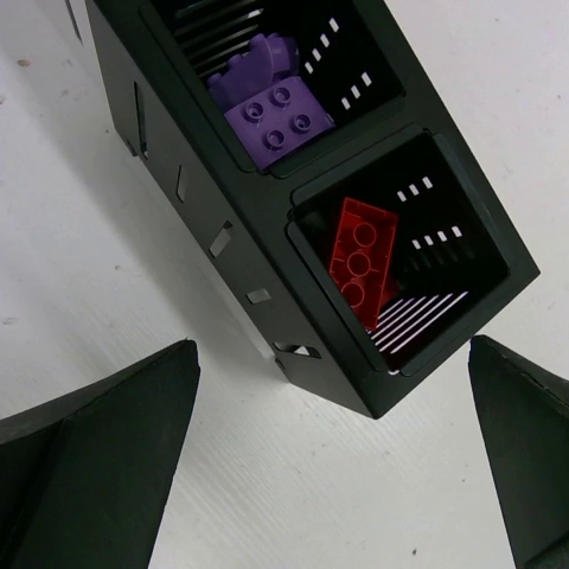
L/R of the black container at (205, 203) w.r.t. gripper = left
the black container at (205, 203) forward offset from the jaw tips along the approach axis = 73 mm
